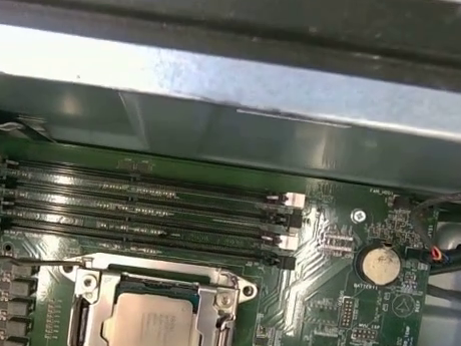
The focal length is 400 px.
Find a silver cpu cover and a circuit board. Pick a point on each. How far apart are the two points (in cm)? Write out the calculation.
Silver cpu cover: at (134, 321), depth ≈ 20.0 cm
Circuit board: at (320, 322), depth ≈ 21.1 cm
Gap across the image ≈ 9.7 cm
Depth gap = 21.1 - 20.0 = 1.1 cm
Total distance = sqrt(gap across the image^2 + depth gap^2) = sqrt(9.7^2 + 1.1^2) = 9.8 cm
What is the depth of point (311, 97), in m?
0.056
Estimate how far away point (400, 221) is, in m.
0.209
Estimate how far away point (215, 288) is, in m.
0.201
